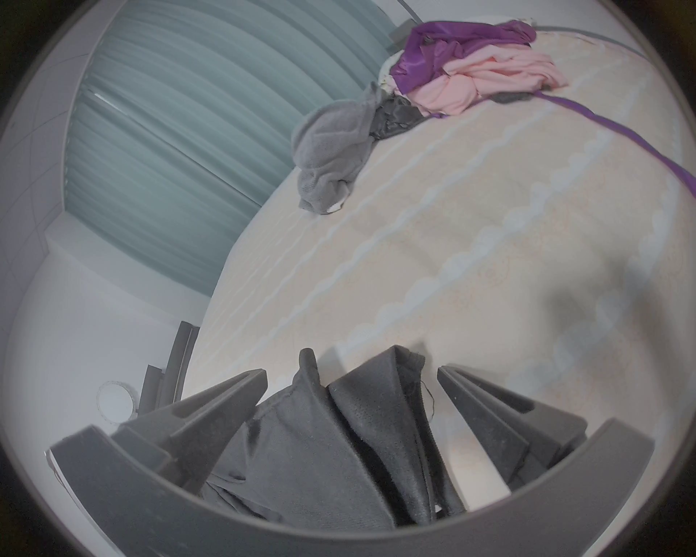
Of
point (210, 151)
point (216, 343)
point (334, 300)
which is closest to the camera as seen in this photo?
point (334, 300)

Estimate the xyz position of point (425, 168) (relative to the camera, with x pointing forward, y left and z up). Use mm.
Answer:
(178, -85, 119)

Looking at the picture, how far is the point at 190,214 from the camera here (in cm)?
137.4

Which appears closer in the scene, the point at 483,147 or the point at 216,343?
the point at 483,147

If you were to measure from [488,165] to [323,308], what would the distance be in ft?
0.667

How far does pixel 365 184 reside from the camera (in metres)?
0.252

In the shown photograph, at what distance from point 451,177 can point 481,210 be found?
0.180 feet

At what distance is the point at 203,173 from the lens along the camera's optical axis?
45.62 inches

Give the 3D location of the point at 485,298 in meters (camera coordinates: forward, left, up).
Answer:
(0.092, -0.078, -0.011)

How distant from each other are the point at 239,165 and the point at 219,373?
1.486 m

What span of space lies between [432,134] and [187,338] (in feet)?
8.762

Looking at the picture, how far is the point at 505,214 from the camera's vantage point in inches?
3.94

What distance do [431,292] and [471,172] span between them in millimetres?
116

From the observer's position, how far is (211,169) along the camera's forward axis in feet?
3.801

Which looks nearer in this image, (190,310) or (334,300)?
(334,300)

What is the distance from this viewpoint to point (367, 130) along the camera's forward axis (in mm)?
285

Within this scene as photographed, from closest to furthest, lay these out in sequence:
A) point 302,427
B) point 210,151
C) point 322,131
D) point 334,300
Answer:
point 302,427
point 334,300
point 322,131
point 210,151

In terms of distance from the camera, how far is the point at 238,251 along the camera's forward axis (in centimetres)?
91.6

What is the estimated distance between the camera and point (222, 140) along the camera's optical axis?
1028 mm

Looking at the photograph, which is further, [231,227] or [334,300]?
[231,227]

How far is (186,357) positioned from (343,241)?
2.467 meters

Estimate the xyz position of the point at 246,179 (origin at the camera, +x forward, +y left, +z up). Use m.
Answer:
(1.284, 0.803, 0.791)

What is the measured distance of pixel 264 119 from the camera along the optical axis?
0.995 metres
